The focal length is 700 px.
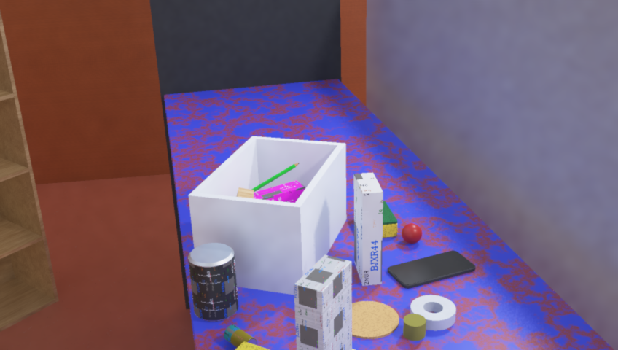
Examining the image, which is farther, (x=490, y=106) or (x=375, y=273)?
(x=490, y=106)

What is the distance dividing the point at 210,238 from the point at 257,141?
0.975ft

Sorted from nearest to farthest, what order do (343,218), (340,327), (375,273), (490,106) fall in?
(340,327)
(375,273)
(343,218)
(490,106)

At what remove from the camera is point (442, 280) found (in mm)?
1231

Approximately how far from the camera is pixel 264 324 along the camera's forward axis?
3.695 feet

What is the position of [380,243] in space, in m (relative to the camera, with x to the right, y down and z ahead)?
(0.123, 0.117, 1.192)

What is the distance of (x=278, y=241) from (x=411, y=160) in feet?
2.219

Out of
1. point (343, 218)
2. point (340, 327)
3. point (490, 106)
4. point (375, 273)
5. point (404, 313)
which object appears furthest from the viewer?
point (490, 106)

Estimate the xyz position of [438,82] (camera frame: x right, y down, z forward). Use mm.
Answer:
(347, -247, 1867)

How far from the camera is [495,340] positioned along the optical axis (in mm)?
1070

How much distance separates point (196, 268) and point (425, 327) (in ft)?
1.228

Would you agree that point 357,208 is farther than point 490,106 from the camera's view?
No

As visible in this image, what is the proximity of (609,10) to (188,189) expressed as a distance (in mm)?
962

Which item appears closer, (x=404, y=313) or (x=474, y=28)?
(x=404, y=313)

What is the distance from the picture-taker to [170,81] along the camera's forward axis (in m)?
2.343

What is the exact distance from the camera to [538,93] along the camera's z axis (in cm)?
137.5

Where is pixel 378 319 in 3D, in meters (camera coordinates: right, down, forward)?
(0.112, 0.232, 1.123)

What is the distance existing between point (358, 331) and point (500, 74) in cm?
71.7

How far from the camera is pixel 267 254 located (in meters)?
1.186

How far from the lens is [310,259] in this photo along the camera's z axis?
1221 millimetres

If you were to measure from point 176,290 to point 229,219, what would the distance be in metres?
1.730

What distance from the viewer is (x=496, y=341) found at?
3.498ft

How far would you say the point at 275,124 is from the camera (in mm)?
2038
